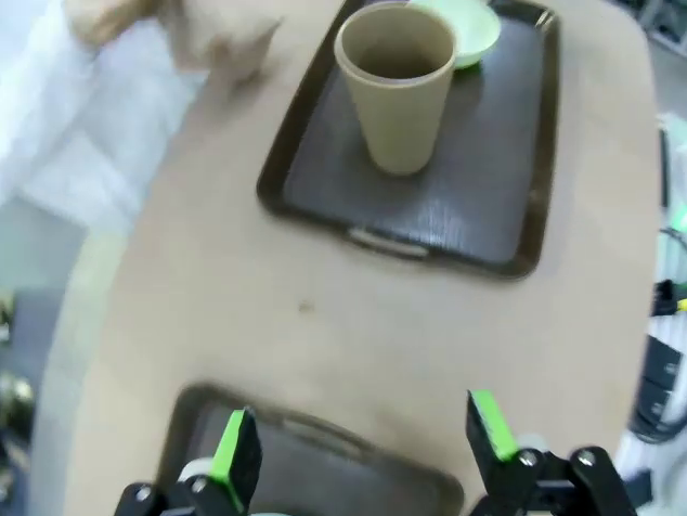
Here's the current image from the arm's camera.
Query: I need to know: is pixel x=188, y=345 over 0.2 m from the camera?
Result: Yep
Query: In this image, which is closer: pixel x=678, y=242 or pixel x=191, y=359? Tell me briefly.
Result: Pixel x=191, y=359 is closer.
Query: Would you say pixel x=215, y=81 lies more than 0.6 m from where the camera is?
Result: Nope
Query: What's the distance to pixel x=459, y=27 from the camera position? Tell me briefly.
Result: 0.425 m or so.
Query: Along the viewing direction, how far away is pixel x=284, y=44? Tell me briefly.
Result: The camera is 0.455 m from pixel x=284, y=44.
